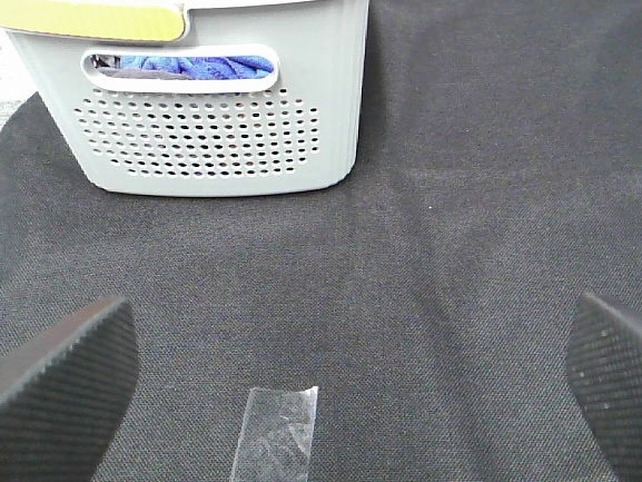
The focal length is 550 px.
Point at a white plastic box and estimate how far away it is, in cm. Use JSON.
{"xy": [280, 131], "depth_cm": 40.8}
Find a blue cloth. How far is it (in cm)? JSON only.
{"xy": [246, 67], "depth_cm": 40.7}
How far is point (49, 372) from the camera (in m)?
0.088
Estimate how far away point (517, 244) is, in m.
0.446
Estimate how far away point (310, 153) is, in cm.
43.4
